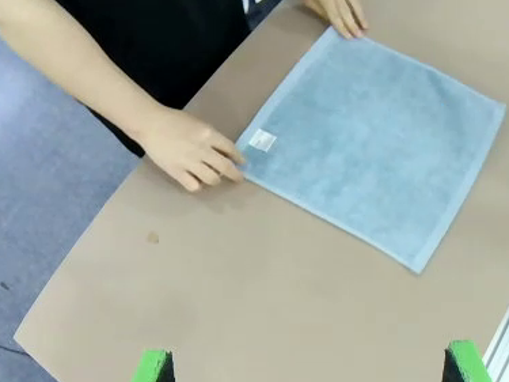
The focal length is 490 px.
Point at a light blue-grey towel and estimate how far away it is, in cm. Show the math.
Pixel: (369, 139)
Opposite edges: (278, 88), (467, 193)
Size in the image = sqrt((467 - 278)^2 + (193 - 88)^2) = 216 px
Real size ≈ 35.1 cm
Distance from the camera = focal length * real size / size in the image = 490 * 35.1 / 216 = 79.6 cm
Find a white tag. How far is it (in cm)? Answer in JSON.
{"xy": [261, 140], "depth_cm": 76.6}
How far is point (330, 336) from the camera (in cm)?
66.4
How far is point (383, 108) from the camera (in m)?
0.788
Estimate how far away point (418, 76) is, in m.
0.812
